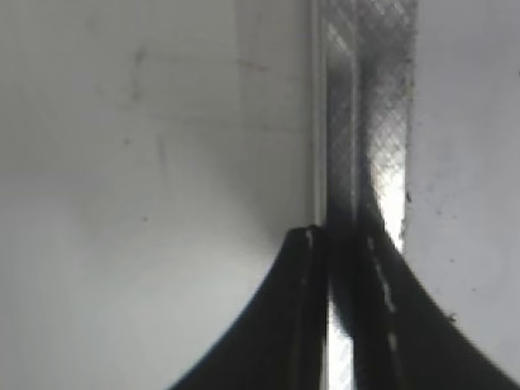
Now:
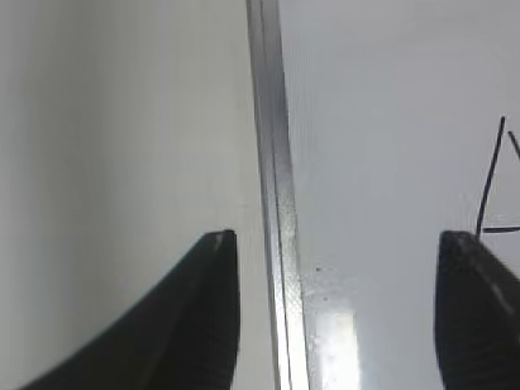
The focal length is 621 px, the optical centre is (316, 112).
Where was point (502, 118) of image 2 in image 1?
out of view
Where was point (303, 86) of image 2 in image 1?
out of view
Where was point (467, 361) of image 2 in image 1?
on the gripper
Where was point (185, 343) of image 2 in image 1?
on the gripper
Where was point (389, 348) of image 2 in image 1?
out of view
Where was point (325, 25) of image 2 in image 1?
out of view
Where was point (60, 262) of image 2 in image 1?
out of view
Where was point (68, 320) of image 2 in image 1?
out of view
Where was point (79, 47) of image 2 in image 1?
out of view
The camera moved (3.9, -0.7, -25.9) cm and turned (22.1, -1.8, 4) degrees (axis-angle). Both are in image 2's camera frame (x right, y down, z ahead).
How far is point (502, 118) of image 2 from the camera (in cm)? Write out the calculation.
In image 1: out of view, so can't triangulate
Depth ≈ 38.8 cm
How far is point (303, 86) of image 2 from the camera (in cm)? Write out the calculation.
In image 1: out of view, so can't triangulate
Depth ≈ 37.2 cm
